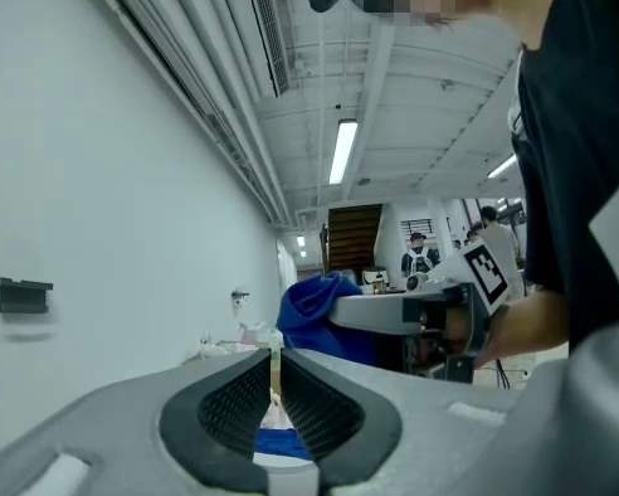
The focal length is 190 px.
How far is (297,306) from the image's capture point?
140 mm

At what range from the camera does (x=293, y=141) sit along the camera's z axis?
2.27 meters

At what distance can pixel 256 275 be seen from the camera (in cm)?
268.9

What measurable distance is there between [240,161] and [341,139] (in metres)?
1.20

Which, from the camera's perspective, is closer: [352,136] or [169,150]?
[169,150]

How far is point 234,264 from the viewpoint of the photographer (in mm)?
1960

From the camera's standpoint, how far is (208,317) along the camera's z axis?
50.20 inches

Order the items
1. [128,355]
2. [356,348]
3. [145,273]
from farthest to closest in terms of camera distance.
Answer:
[145,273] → [128,355] → [356,348]

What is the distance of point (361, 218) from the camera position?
425.2 cm

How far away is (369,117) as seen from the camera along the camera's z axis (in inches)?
71.56

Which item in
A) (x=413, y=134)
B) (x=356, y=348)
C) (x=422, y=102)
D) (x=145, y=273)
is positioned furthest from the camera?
(x=413, y=134)

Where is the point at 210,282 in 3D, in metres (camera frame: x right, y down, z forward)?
(-0.803, 0.283, 1.409)

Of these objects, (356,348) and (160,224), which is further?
(160,224)

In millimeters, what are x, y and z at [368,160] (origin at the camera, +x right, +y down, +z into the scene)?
(934, -1360, 2846)

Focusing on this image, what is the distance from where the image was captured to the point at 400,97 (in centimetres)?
175.4

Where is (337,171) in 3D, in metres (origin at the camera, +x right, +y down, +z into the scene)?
(0.393, -1.020, 2.493)

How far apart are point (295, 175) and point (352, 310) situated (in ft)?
10.26

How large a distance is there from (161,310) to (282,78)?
6.207 ft

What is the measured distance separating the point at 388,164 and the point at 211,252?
2973 mm

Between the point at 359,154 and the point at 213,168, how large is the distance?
6.065 ft

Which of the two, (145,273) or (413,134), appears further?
(413,134)

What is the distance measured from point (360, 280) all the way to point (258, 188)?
3.19 metres

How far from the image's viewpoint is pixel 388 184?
3.55 meters
